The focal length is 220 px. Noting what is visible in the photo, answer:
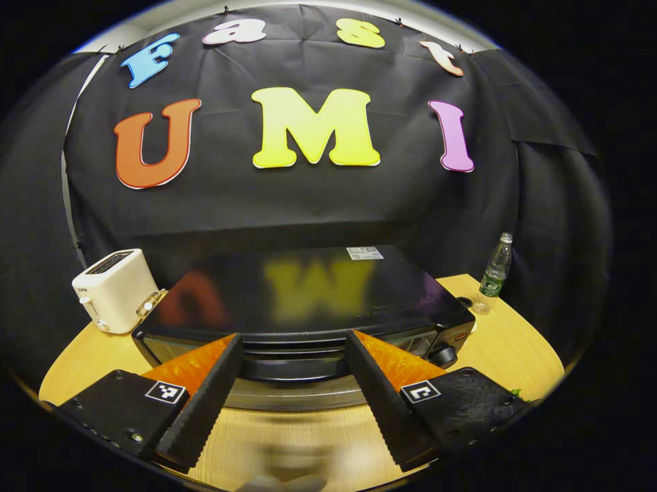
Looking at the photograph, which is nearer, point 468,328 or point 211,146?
point 468,328

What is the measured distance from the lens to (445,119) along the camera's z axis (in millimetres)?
498

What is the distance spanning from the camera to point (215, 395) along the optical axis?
2.78 inches

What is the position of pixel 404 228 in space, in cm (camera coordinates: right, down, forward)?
(21.5, -5.6, 58.6)

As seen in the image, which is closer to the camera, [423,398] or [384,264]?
[423,398]

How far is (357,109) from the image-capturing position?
0.485 m

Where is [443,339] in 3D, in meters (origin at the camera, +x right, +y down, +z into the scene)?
(0.104, 0.091, 0.156)

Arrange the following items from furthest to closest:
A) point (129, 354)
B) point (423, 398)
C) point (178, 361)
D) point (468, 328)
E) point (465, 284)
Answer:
point (465, 284) > point (129, 354) > point (468, 328) > point (178, 361) > point (423, 398)

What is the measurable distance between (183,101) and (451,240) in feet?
3.058

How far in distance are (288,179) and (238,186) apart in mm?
123

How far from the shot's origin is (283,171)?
1.603ft

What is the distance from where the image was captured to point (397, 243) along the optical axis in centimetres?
59.5

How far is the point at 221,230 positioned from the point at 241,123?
1.048ft

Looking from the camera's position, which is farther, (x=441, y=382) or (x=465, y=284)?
(x=465, y=284)

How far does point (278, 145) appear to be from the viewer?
474 millimetres

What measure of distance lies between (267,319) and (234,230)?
1.301 ft

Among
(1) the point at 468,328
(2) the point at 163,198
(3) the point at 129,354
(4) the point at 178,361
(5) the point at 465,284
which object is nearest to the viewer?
(4) the point at 178,361

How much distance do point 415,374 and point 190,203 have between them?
1.862 ft

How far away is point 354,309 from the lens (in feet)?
0.572

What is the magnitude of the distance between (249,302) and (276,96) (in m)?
0.564

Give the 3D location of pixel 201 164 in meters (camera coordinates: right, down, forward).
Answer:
(-0.306, -0.237, 0.439)

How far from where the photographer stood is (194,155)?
428 millimetres

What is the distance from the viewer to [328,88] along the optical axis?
1.483ft
